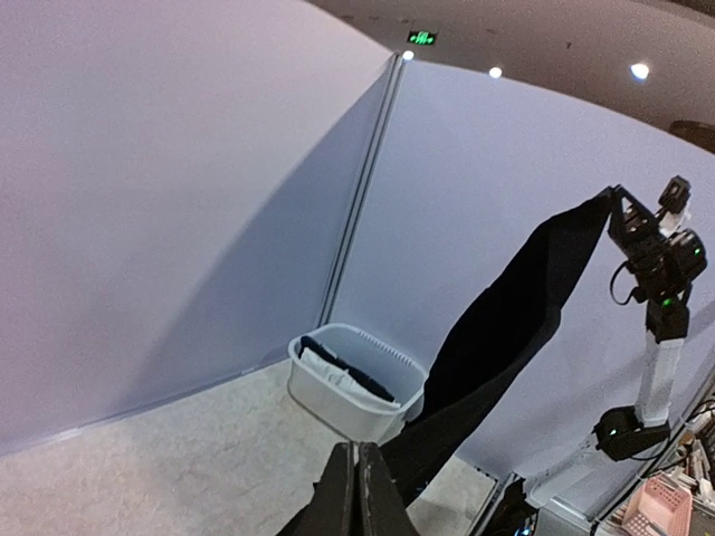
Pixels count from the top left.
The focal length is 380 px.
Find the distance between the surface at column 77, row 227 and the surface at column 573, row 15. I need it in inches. 110.6 inches.
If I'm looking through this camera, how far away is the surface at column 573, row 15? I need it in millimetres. 1854 millimetres.
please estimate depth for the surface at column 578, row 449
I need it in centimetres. 58.3 centimetres.
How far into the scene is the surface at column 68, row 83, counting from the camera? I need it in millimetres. 410 millimetres.
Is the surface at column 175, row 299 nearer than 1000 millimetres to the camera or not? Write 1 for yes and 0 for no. 1
